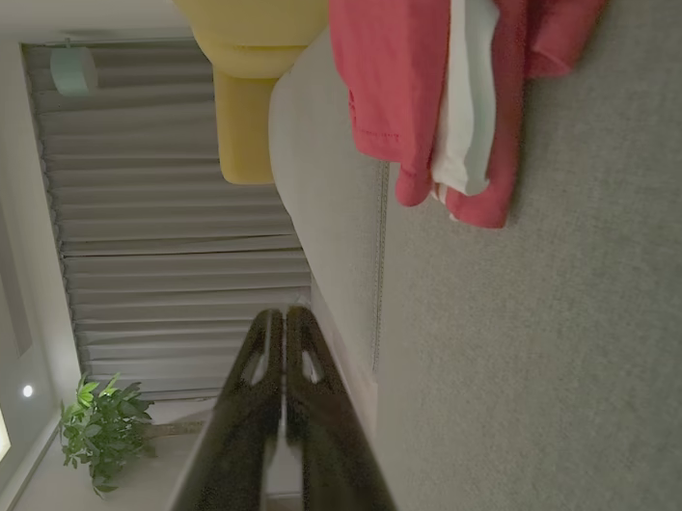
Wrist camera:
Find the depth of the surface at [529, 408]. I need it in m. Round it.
0.19 metres

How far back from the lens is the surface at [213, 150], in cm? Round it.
365 centimetres

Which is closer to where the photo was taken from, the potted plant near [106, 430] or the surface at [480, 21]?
The surface at [480, 21]

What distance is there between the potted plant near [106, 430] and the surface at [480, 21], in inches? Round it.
145 inches

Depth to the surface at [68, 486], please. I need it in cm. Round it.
307 centimetres

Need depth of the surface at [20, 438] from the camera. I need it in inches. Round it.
133 inches

